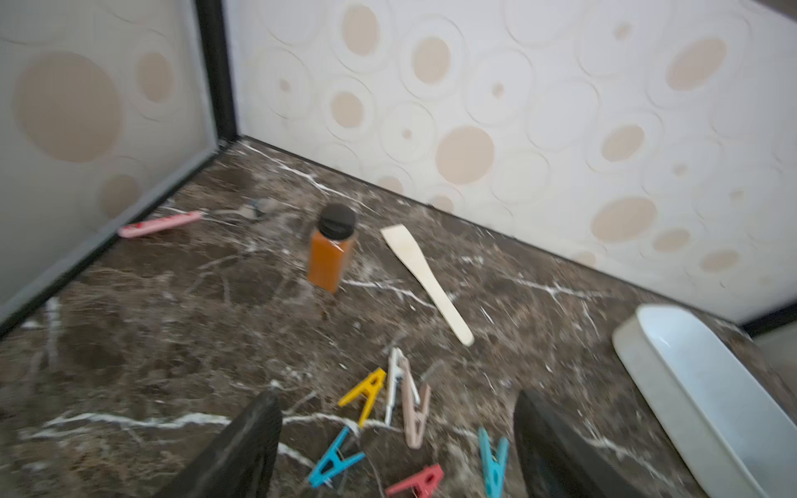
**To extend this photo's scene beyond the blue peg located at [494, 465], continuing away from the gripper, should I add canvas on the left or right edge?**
right

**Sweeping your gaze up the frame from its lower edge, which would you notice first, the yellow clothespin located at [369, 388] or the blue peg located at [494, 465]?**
the blue peg

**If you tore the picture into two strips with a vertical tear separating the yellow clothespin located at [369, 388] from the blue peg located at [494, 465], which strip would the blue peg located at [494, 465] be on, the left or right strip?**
right

